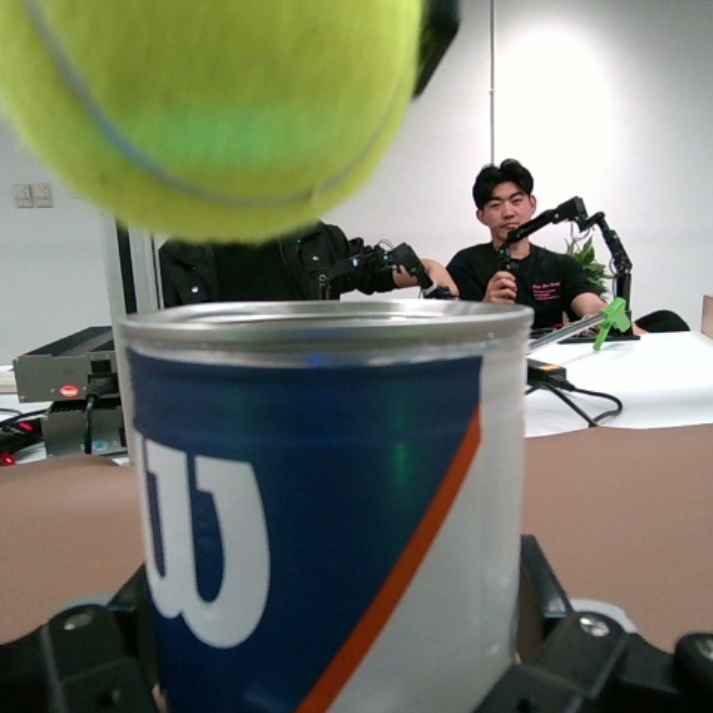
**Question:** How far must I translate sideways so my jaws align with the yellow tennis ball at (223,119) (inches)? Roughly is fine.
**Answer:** 1 inch to the left

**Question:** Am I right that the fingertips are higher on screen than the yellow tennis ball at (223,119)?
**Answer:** no

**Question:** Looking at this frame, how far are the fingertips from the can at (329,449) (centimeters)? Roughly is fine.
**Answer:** 9 centimeters

